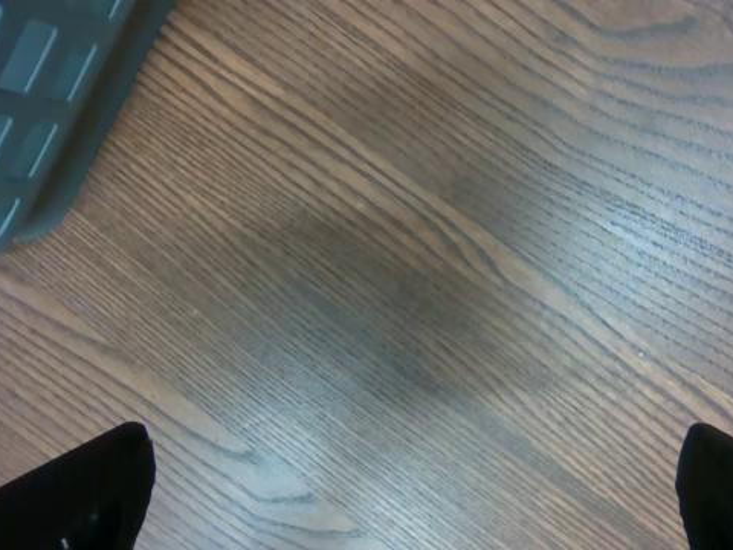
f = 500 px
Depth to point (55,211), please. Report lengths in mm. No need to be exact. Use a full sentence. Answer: The camera sees point (55,211) at a depth of 259 mm.
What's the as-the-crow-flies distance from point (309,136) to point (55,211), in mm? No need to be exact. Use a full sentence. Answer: The estimated distance from point (55,211) to point (309,136) is 133 mm.
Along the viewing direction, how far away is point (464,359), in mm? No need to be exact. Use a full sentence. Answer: Point (464,359) appears at a camera distance of 237 mm.
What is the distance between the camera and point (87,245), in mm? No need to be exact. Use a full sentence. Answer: Point (87,245) lies at roughly 275 mm from the camera.
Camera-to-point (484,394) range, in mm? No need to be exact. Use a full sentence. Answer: Point (484,394) lies at roughly 237 mm from the camera.
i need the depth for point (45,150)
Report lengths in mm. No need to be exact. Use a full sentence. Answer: The range from the camera to point (45,150) is 219 mm.
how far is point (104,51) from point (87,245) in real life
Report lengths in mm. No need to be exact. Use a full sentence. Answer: The actual distance between point (87,245) and point (104,51) is close to 106 mm.
